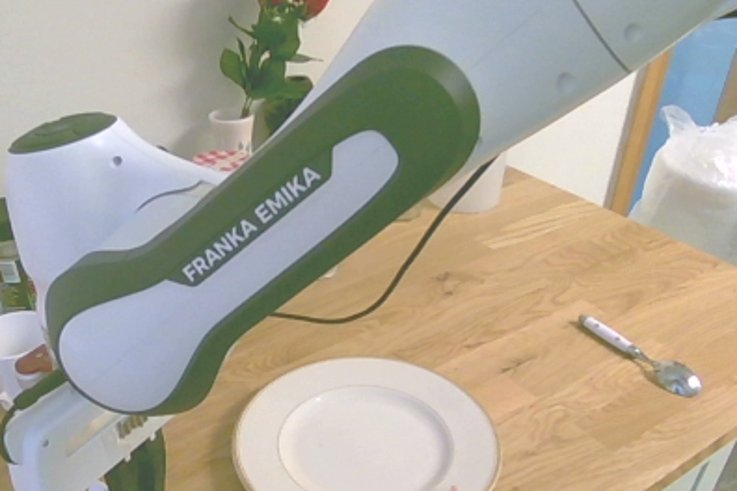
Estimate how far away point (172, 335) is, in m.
0.356
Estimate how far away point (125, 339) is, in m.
0.359
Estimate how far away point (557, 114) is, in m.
0.323
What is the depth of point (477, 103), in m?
0.296
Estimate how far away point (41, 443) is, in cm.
49.2
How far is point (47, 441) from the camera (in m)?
0.495
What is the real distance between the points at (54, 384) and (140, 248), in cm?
18.0
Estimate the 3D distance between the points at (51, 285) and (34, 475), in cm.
13.2
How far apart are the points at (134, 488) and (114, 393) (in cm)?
25.0
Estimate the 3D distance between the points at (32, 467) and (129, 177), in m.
0.209
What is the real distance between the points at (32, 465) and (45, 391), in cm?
5.1
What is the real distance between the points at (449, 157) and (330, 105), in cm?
5.3
